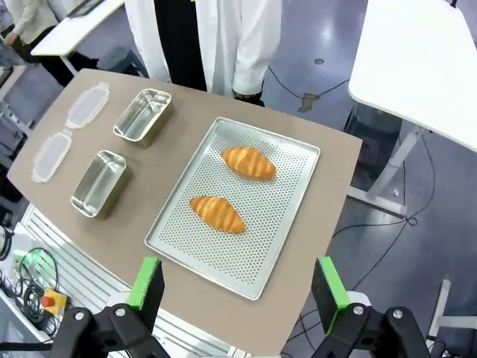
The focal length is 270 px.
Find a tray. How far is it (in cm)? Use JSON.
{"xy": [261, 224], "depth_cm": 62.1}
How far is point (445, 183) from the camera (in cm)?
144.2
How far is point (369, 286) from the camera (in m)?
1.29
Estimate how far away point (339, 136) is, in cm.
69.2
